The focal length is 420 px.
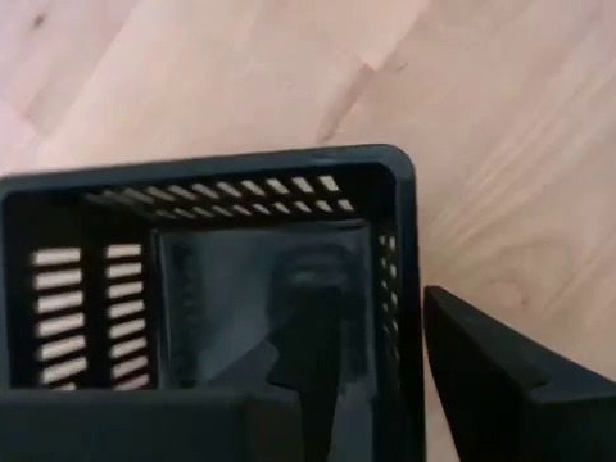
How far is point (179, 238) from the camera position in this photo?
6.58 inches

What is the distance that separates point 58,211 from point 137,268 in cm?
4.4

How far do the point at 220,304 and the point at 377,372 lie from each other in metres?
0.07

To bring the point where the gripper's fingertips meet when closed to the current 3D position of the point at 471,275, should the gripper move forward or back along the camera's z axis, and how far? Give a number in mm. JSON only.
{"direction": "forward", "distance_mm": 30}

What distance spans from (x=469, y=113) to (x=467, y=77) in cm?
1.2

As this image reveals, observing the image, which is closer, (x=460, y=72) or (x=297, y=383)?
(x=297, y=383)

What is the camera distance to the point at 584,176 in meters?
0.13

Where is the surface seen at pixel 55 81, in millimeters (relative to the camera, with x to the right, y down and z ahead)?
(-100, -59, 173)

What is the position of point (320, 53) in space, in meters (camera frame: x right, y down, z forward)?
(0.005, -0.064, 0.150)

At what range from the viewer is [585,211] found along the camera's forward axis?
0.428 feet

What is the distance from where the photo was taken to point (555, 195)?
13.2cm

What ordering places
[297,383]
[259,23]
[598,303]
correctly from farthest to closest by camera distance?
[259,23] > [598,303] > [297,383]

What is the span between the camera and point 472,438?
0.236 feet

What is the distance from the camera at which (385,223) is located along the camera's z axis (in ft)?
0.45

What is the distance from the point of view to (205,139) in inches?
6.26

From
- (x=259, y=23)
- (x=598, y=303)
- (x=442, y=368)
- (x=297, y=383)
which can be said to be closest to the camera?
(x=297, y=383)

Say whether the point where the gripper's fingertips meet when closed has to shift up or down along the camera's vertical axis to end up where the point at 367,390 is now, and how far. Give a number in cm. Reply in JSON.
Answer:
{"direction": "down", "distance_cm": 3.8}

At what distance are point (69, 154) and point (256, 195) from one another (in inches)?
3.58

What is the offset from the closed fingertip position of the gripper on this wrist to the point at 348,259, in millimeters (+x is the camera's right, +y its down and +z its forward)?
(-4, -10, 43)

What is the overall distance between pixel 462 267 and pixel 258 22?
0.12 m

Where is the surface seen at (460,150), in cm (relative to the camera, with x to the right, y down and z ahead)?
(5.2, -2.8, 13.9)

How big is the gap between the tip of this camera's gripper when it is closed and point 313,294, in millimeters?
49

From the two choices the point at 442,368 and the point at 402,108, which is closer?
the point at 442,368

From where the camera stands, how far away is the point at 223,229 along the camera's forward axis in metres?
0.16

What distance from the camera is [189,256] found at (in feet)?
0.54

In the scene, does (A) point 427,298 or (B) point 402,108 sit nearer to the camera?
(A) point 427,298

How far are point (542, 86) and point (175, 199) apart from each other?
0.13 metres
